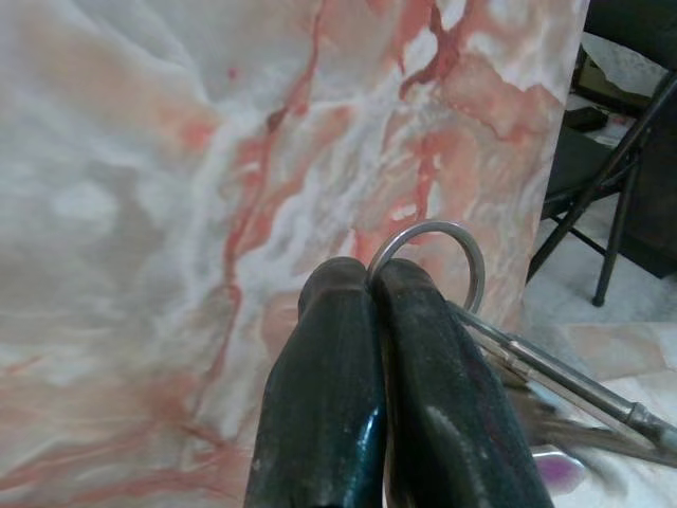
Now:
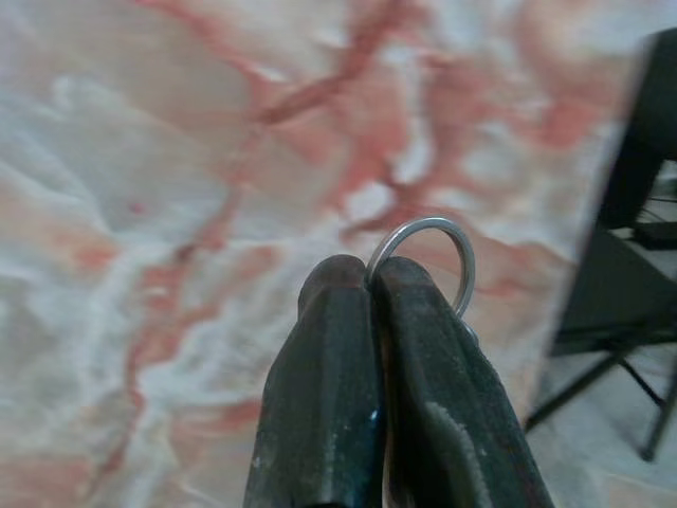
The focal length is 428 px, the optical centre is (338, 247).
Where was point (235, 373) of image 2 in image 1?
[317, 251]
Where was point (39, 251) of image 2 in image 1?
[146, 132]
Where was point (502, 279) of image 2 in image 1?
[517, 126]
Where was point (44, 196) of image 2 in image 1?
[150, 65]
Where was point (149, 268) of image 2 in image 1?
[245, 141]
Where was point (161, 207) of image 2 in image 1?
[254, 70]
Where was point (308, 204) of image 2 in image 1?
[374, 58]
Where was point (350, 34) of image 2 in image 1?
out of view
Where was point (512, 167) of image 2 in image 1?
[525, 8]
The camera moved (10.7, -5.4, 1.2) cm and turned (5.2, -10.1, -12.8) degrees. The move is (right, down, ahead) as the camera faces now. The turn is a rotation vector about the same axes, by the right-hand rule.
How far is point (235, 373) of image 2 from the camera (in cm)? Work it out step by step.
Match in image 1: (317, 251)
Lens distortion: small
Without the rotation = (317, 251) rotated by (-5.2, 10.1, 12.8) degrees = (388, 294)
Shift in x = 388 - 235 = 153 px
Pixels from centre = 388 - 338 = 50 px
Depth = (focal length × move right - pixels from centre × move ahead) / shift = (428 × 10.7 - 50 × 1.2) / 153 = (4579.6 - 60) / 153 = 4519.6 / 153 = 29.5 cm
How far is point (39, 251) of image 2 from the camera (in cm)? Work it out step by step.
Match in image 1: (146, 132)
Lens distortion: small
Without the rotation = (146, 132) rotated by (-5.2, 10.1, 12.8) degrees = (257, 149)
Shift in x = 257 - 39 = 218 px
Pixels from centre = 257 - 338 = -81 px
Depth = (focal length × move right - pixels from centre × move ahead) / shift = (428 × 10.7 - (-81) × 1.2) / 218 = (4579.6 - (-97.2)) / 218 = 4676.8 / 218 = 21.5 cm
